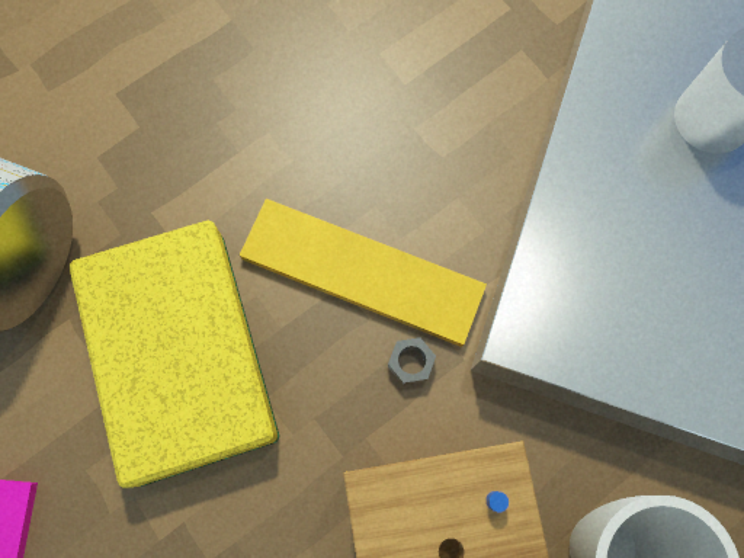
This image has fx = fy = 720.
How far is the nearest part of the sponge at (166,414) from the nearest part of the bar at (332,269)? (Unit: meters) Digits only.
0.005
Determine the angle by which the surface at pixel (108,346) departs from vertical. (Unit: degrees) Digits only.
90
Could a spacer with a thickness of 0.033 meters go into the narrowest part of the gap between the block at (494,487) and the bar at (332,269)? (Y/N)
Y
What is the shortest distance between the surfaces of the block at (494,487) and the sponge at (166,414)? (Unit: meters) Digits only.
0.035
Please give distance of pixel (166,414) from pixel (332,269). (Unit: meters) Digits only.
0.099
